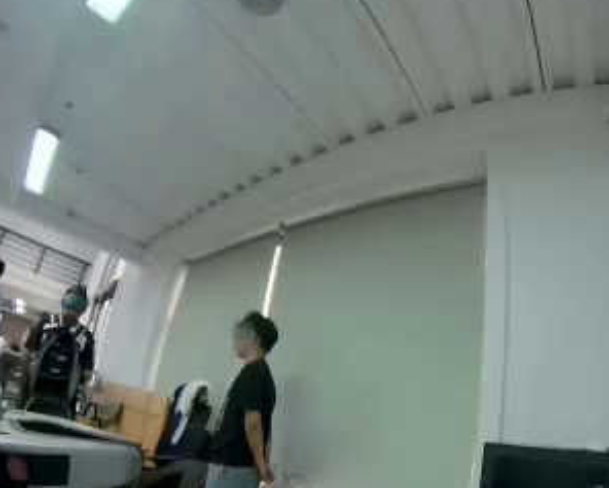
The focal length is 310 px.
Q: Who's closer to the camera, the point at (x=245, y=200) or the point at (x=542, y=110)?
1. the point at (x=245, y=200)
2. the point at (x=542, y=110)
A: 2.
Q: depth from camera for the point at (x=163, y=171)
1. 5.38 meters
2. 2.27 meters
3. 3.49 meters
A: 3.
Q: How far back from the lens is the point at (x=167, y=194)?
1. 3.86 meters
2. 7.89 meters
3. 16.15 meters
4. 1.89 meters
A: 1.
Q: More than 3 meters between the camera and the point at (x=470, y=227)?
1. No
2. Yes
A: 1.
